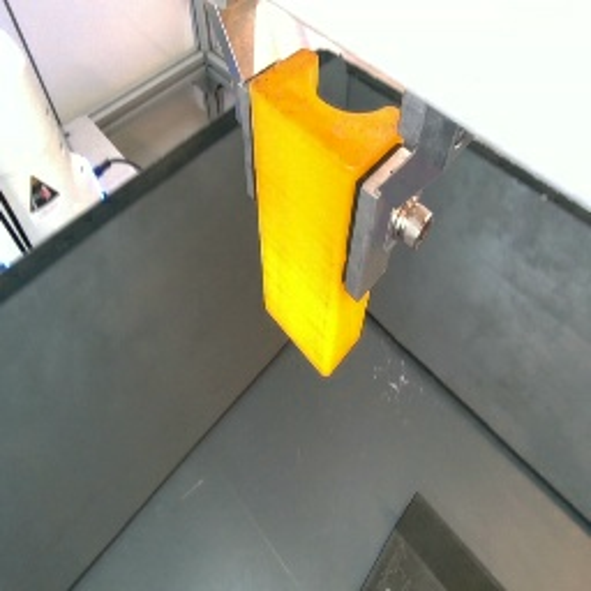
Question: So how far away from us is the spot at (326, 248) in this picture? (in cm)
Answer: Maybe 13.2 cm.

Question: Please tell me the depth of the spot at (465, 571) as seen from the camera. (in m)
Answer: 0.349 m.

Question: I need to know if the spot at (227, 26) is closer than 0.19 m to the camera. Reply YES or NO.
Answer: YES.

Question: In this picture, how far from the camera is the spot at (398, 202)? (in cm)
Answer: The camera is 10.9 cm from the spot at (398, 202).

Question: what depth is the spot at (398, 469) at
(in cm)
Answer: 41.9 cm from the camera.

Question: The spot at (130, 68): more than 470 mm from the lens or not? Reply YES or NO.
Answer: YES.

